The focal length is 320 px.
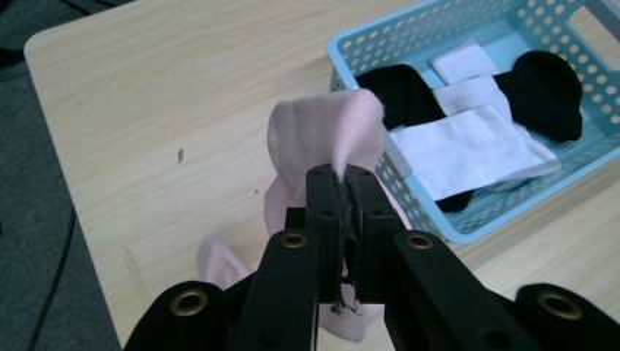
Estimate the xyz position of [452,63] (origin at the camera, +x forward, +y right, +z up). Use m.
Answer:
(0.380, 0.171, 0.135)

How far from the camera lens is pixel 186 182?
1.064ft

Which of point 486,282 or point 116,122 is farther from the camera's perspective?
point 116,122

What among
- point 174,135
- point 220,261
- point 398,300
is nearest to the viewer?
point 398,300

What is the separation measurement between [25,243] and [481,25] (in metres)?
1.186

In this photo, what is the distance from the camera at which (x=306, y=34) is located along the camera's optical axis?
1.285ft

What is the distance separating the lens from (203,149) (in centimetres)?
33.6

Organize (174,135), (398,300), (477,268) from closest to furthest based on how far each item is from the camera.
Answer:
(398,300) → (477,268) → (174,135)

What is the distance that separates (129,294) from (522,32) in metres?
0.537

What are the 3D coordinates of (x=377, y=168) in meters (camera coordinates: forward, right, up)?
(0.324, 0.069, 0.007)

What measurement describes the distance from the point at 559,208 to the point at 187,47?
17.99 inches

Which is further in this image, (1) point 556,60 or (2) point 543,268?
(1) point 556,60

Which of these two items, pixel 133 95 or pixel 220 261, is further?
pixel 133 95

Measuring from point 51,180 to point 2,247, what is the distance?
0.213 metres

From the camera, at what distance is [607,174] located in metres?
0.358

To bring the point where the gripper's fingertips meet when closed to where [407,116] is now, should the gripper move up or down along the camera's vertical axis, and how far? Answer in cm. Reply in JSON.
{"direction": "up", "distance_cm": 7.3}

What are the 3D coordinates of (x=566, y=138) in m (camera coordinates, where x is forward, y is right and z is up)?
(0.345, 0.282, 0.041)

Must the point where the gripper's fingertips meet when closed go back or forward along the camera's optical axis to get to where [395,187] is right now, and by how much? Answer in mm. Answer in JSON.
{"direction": "forward", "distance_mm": 192}

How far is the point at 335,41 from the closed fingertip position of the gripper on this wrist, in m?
0.217

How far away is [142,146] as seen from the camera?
1.093 ft

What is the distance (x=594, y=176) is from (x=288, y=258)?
0.437 m

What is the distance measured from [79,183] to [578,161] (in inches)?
19.23

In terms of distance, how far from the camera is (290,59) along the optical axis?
1.242 ft

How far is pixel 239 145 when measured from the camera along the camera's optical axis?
0.340m

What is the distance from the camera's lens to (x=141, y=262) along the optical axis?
297mm

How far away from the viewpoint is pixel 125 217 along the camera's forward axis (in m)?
0.309

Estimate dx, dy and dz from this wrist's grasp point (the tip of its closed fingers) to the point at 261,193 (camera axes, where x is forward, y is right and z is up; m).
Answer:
(0.211, -0.060, -0.011)
